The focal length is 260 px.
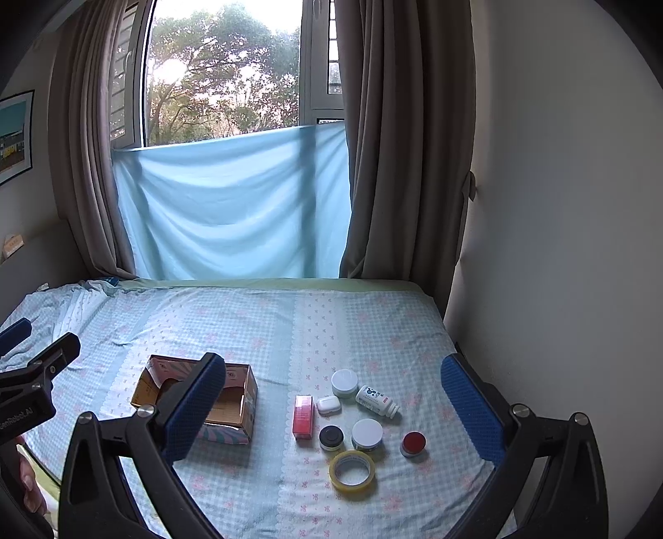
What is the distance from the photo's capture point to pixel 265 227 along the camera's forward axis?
3.832ft

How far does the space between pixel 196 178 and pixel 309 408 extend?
1.100 metres

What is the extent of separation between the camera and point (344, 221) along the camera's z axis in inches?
45.88

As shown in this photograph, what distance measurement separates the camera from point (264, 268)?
1.286 m

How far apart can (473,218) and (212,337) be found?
1.047 metres

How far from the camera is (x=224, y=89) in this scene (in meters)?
0.833

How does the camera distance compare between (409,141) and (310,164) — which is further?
(310,164)

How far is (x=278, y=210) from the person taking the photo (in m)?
1.125

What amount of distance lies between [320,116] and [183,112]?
2.249 ft

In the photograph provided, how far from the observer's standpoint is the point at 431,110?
0.700 meters

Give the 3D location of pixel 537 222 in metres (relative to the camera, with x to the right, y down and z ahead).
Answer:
(0.570, -0.171, 0.517)

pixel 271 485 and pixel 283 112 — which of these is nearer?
pixel 271 485

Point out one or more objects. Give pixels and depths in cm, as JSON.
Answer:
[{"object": "white earbud case", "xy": [328, 405], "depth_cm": 58.2}, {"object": "red box", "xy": [303, 417], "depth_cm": 52.9}, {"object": "white-lidded jar", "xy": [344, 382], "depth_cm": 61.5}, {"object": "yellow tape roll", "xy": [352, 471], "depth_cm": 44.7}, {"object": "bed", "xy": [373, 332], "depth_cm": 81.2}, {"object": "black-lidded jar", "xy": [330, 438], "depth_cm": 48.6}]

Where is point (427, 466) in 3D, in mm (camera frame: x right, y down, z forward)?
(215, 412, 434)

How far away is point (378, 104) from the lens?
68.3 centimetres

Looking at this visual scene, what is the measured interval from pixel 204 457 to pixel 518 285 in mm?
975

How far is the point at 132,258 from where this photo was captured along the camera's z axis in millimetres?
1184

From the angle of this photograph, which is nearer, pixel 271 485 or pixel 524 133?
pixel 271 485
